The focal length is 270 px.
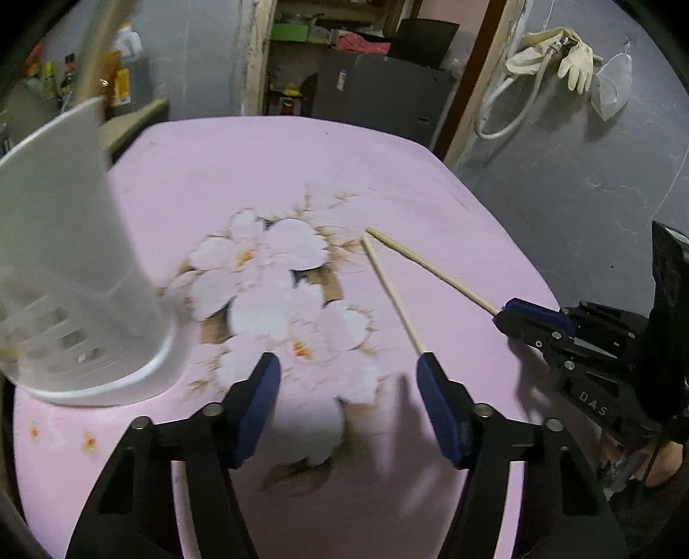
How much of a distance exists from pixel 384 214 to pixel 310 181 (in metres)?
0.078

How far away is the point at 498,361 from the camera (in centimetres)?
15.9

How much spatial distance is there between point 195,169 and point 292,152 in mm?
109

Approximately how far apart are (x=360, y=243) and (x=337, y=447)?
14.4 centimetres

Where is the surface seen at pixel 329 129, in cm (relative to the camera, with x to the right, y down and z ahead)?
(-2.4, -22.7, 32.4)

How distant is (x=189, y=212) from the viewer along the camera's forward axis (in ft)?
0.598

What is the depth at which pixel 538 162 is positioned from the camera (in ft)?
1.964

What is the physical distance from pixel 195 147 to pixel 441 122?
3.945ft

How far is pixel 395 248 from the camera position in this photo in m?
0.206

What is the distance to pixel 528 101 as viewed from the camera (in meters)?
0.508

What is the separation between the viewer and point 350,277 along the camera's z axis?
17.9 centimetres

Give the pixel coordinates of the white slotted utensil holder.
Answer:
(65, 258)

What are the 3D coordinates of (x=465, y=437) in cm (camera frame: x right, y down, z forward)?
(3.6, 4.4, 6.4)

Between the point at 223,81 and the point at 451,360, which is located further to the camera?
the point at 223,81

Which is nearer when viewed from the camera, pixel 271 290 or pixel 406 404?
pixel 406 404

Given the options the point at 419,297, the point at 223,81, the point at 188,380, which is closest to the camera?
the point at 188,380

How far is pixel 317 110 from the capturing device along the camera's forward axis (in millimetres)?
1193

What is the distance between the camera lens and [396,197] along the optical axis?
252 millimetres
